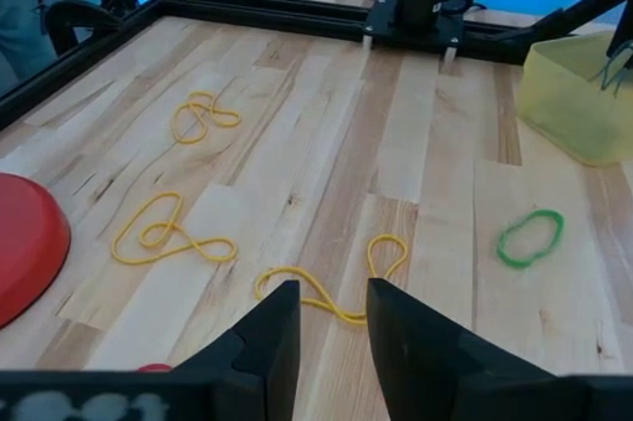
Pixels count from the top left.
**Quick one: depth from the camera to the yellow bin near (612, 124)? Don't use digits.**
thirty-five centimetres

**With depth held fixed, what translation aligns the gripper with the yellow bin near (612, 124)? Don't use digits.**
right by twenty-six centimetres, up by two centimetres

